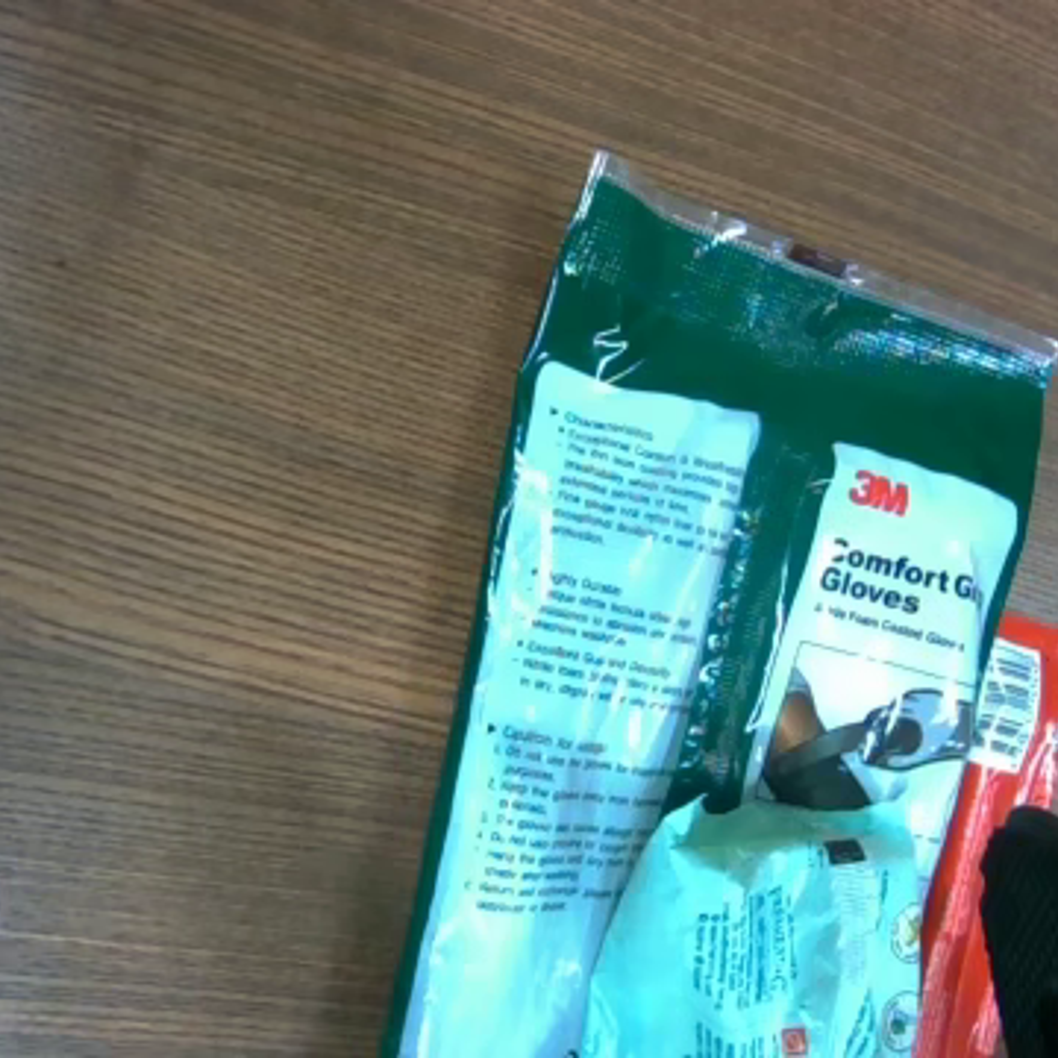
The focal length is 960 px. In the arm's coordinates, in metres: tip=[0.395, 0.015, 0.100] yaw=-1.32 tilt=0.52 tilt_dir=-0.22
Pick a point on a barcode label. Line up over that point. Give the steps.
Barcode label: pixel (1012, 674)
Where the gripper would land: (353, 690)
Offset right in the picture ~ 0.163 m
Offset up in the picture ~ 0.001 m
Picture right, in the arm's axes = (cos(yaw), sin(yaw)) = (cos(-1.32), sin(-1.32)) = (0.248, -0.969)
Picture up, in the arm's axes = (-sin(yaw), cos(yaw)) = (0.969, 0.248)
Move = offset right * picture right + offset up * picture up = 0.163 * (0.248, -0.969) + 0.001 * (0.969, 0.248) = (0.041, -0.158) m
Target = tip + move = (0.395, 0.015) + (0.041, -0.158) = (0.436, -0.143) m
Distance to move = sqrt(0.041**2 + (-0.158)**2) = 0.163 m
Already lined up (within 0.02 m)? 0.163 >= 0.02, so no
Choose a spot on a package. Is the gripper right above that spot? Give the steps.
Package: pixel (777, 427)
Where the gripper would land: (353, 690)
Offset right in the picture ~ 0.091 m
Offset up in the picture ~ 0.058 m
Picture right, in the arm's axes = (cos(yaw), sin(yaw)) = (cos(-1.32), sin(-1.32)) = (0.248, -0.969)
Picture up, in the arm's axes = (-sin(yaw), cos(yaw)) = (0.969, 0.248)
Move = offset right * picture right + offset up * picture up = 0.091 * (0.248, -0.969) + 0.058 * (0.969, 0.248) = (0.079, -0.074) m
Target = tip + move = (0.395, 0.015) + (0.079, -0.074) = (0.474, -0.059) m
Distance to move = sqrt(0.079**2 + (-0.074)**2) = 0.108 m
Lined up (within 0.02 m)? 0.108 >= 0.02, so no
